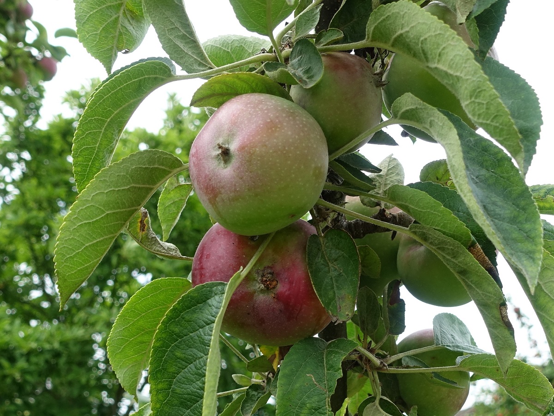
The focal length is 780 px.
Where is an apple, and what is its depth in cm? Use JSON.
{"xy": [258, 164], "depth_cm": 39.3}
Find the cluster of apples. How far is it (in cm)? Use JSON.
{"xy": [275, 194], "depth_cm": 39.3}
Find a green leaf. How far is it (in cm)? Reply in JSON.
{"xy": [484, 185], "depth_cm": 36.7}
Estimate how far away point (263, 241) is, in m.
0.449
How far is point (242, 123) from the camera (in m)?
0.402
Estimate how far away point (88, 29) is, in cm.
49.3
